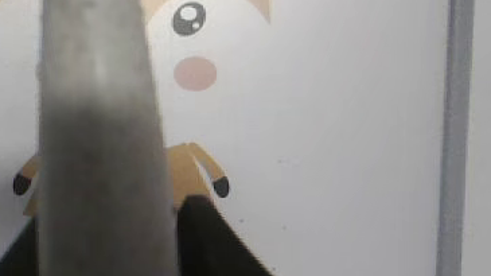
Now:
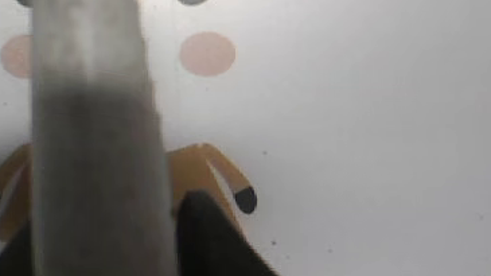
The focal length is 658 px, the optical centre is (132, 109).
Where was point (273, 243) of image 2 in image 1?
[243, 221]
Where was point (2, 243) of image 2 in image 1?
[27, 221]
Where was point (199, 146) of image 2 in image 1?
[187, 144]
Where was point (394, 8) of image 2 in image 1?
[337, 43]
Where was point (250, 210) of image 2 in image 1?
[225, 195]
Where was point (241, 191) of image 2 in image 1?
[218, 180]
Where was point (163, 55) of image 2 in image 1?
[162, 74]
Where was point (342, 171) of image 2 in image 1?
[296, 166]
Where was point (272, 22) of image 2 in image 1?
[246, 50]
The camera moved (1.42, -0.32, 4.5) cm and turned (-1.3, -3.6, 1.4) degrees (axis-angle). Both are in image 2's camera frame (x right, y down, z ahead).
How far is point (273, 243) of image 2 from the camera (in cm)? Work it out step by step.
Match in image 1: (243, 221)
Lens distortion: small
Without the rotation = (243, 221) rotated by (1.3, 3.6, -1.4) degrees = (288, 204)
Parallax in y = 204 - 243 = -39 px
Pixels from centre = 204 - 109 = 95 px
Depth = (focal length * move down - pixels from centre * move ahead) / parallax = (658 * (-0.32) - 95 * 4.5) / (-39) = (-210.56 - 427.5) / (-39) = -638.06 / (-39) = 16.4 cm
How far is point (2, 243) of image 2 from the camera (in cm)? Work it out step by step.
Match in image 1: (27, 221)
Lens distortion: small
Without the rotation = (27, 221) rotated by (1.3, 3.6, -1.4) degrees = (72, 207)
Parallax in x = 72 - 2 = 70 px
Pixels from centre = 72 - 132 = -60 px
Depth = (focal length * move right - pixels from centre * move ahead) / parallax = (658 * 1.42 - (-60) * 4.5) / 70 = (934.36 - (-270)) / 70 = 1204.36 / 70 = 17.2 cm
